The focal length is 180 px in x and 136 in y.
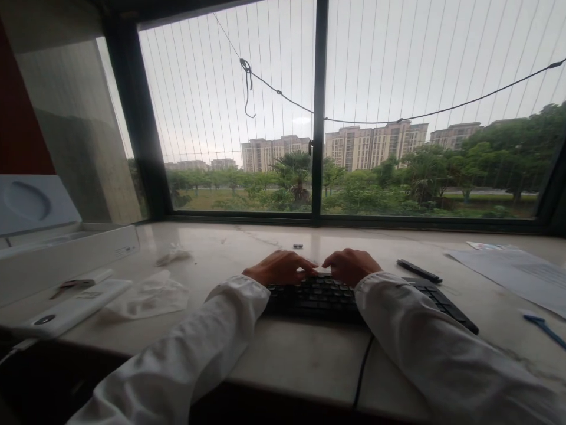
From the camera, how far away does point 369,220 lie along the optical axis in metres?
0.87

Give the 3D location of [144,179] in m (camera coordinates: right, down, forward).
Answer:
(-0.823, -0.263, 1.097)

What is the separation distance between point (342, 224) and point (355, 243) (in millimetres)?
252

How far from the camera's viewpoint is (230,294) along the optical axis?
11.82 inches

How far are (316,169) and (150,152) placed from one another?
3.086 ft

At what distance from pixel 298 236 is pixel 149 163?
3.364ft

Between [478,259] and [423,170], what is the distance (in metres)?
8.40

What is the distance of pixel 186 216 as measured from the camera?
4.037ft

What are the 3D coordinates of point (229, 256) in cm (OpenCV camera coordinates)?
(-17.2, 18.7, 59.7)

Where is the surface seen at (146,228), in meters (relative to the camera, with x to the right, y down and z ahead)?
(-0.889, 0.140, 1.208)

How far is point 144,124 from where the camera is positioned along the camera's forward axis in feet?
3.17

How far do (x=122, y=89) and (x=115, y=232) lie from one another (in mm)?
907

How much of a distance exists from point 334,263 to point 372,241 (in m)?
0.39

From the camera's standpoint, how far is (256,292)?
30.9 centimetres

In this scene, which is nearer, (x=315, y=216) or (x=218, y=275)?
(x=218, y=275)

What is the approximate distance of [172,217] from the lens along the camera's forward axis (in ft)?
4.01

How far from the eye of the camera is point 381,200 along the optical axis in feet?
16.66

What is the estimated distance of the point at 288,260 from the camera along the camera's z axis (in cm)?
37.6

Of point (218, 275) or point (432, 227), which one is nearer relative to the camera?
point (218, 275)

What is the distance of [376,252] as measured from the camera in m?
0.58
